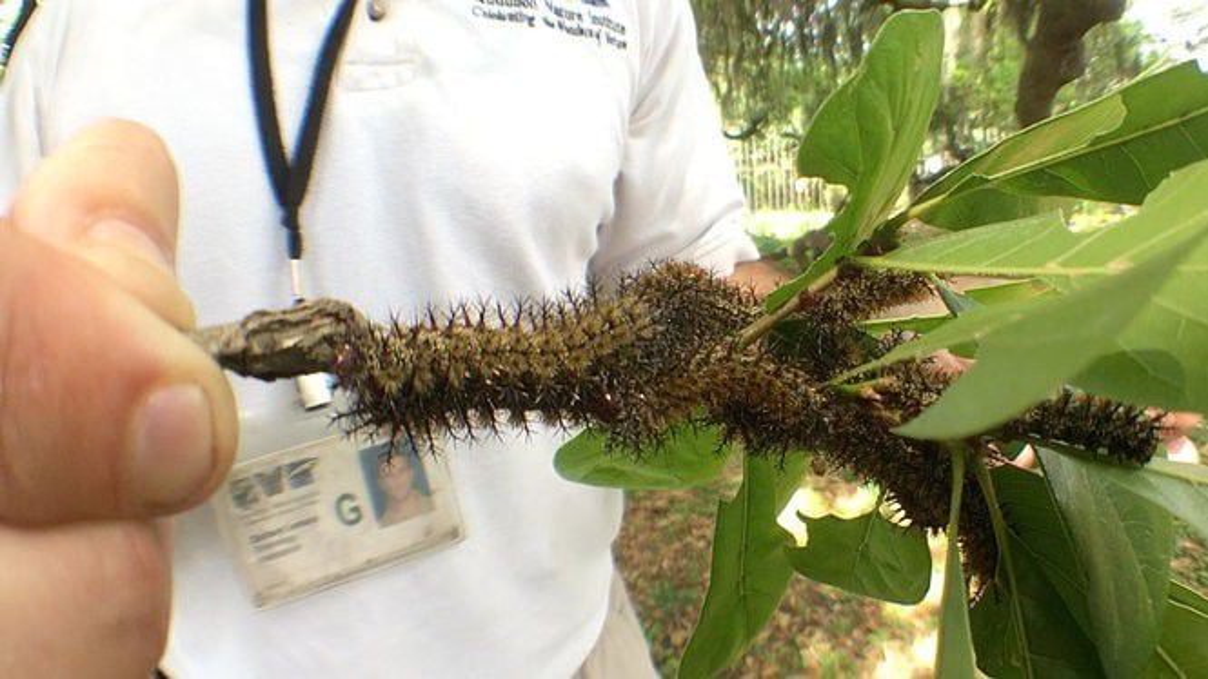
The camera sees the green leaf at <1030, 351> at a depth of 0.148 metres.
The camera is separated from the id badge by 0.357 metres.
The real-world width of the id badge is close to 0.081 metres.
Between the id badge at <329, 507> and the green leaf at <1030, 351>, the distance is 0.266 metres.
